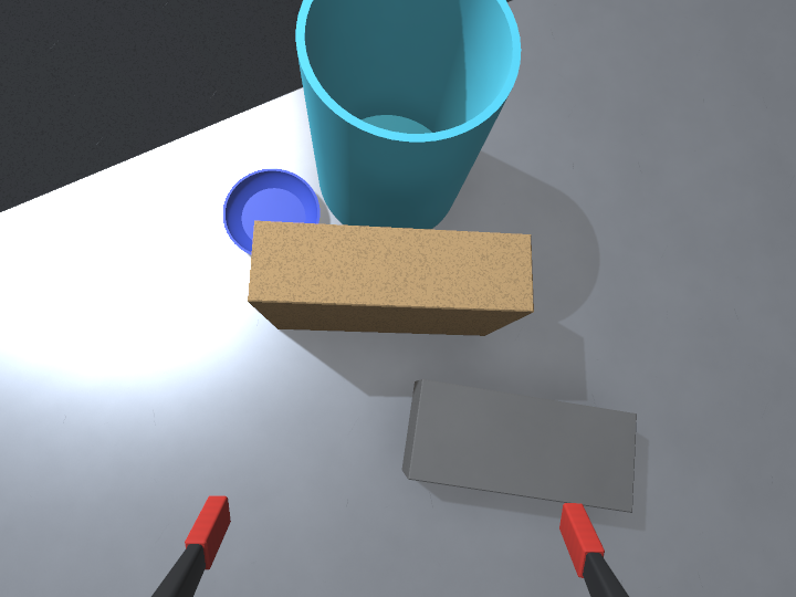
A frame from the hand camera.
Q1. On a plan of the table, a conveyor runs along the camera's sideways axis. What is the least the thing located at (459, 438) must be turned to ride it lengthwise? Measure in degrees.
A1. 9°.

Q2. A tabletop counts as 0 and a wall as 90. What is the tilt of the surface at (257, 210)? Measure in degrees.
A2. 0°.

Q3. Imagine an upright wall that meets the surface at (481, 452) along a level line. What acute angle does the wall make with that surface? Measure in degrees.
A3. 90°.

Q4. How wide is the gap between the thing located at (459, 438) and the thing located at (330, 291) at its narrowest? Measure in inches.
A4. 1.5 inches.

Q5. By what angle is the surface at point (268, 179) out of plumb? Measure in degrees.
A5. 48°.

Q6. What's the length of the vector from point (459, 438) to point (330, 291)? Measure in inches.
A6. 5.5 inches.

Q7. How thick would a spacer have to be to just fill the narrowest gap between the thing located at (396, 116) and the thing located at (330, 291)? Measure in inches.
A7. 1.1 inches.

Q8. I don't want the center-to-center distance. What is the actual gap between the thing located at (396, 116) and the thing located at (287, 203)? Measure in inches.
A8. 0.2 inches.

